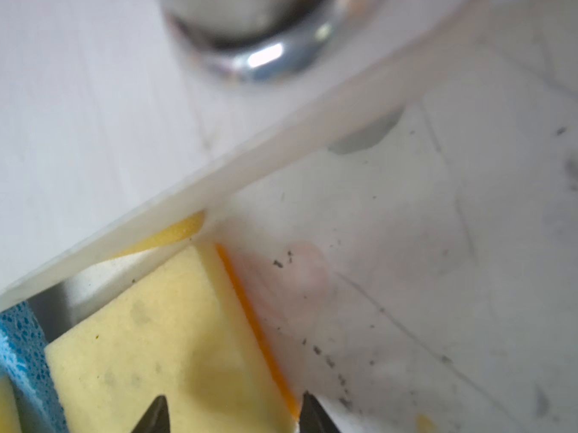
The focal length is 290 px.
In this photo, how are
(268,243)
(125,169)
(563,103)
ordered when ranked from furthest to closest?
(268,243), (563,103), (125,169)

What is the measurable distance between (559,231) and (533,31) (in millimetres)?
47

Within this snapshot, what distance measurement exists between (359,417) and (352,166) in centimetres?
8.1

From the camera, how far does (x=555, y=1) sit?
0.285ft

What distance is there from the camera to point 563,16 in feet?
0.28

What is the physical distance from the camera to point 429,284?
0.311ft

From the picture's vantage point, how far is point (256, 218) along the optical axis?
4.40 inches

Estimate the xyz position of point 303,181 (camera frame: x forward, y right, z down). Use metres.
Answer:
(0.106, 0.004, -0.011)

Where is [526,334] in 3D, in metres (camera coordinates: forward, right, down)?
(0.088, 0.062, 0.030)

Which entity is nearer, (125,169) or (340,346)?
(125,169)

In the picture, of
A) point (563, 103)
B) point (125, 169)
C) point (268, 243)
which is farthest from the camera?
point (268, 243)

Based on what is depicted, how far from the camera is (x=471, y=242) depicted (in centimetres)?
9.2

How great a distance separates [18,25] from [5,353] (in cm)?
15.2

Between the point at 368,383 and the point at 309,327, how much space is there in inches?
0.99

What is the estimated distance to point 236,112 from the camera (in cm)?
4.0

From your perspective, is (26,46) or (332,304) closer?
(26,46)

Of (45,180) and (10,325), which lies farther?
(10,325)

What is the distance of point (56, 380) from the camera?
121mm

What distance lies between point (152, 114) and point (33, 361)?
0.532 feet

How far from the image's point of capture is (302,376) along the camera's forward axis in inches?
4.24

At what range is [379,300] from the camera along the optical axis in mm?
99

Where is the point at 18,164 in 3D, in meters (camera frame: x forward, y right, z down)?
(0.057, -0.062, -0.012)

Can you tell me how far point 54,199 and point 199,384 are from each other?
7.6 cm
